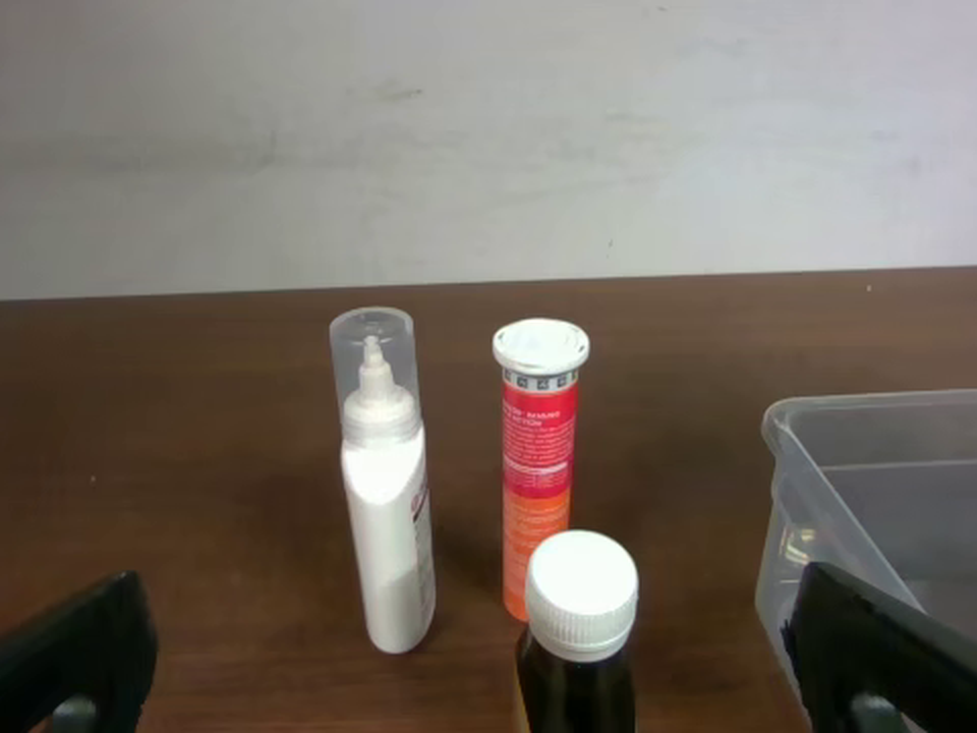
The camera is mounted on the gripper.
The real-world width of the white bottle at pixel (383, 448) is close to 29 mm.
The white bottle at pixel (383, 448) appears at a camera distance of 244 mm.
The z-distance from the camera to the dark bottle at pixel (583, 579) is 175 mm.
